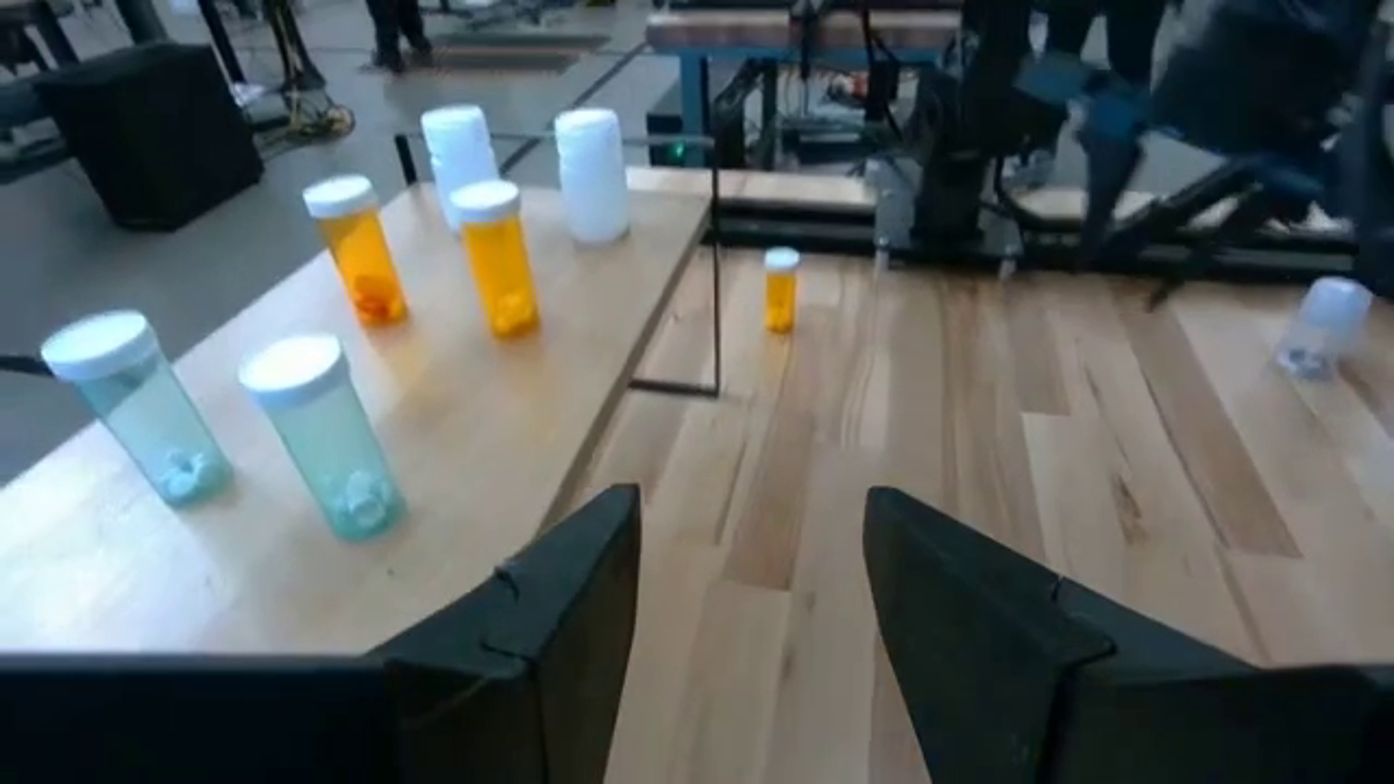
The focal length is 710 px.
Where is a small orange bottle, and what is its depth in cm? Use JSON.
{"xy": [340, 199], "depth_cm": 28.4}
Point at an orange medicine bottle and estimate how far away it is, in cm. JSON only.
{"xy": [486, 203], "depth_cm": 27.2}
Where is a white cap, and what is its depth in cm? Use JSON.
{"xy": [103, 345], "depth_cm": 20.3}
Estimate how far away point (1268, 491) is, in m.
0.408
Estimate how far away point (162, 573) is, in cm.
21.2
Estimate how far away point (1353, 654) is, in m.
0.327
